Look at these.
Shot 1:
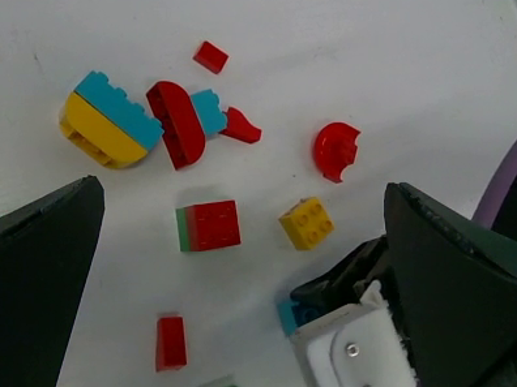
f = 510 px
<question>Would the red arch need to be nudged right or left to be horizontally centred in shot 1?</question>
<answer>right</answer>
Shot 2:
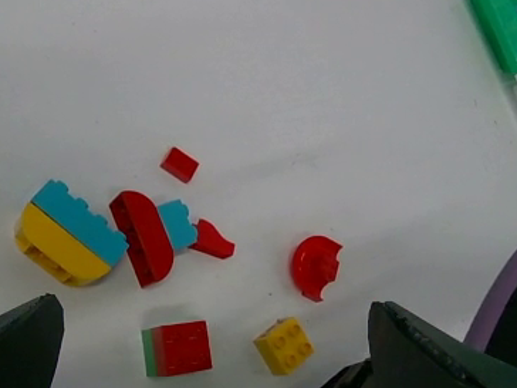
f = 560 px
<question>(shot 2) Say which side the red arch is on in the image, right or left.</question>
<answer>left</answer>
